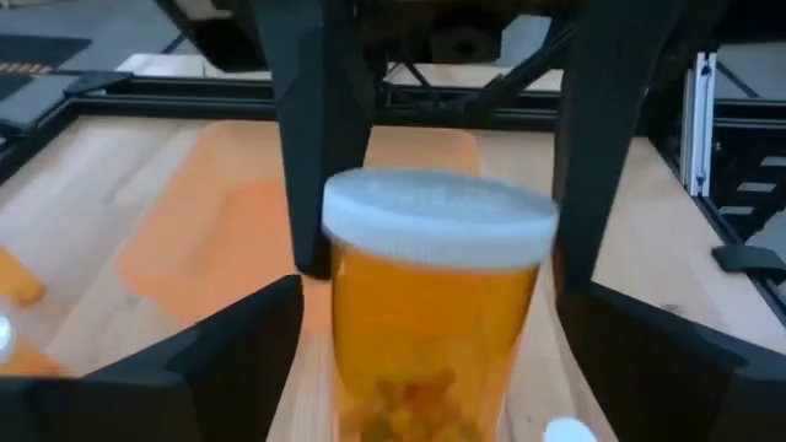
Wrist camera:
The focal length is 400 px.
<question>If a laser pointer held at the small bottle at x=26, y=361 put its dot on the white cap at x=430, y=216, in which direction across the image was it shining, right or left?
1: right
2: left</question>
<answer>1</answer>
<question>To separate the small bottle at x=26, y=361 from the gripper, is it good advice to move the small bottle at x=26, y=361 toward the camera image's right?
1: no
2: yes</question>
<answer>1</answer>
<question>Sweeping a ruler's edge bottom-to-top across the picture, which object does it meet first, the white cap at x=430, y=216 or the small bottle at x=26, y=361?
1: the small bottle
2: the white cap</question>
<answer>1</answer>
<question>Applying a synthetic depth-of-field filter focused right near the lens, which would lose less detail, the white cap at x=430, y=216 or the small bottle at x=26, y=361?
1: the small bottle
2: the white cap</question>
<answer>2</answer>
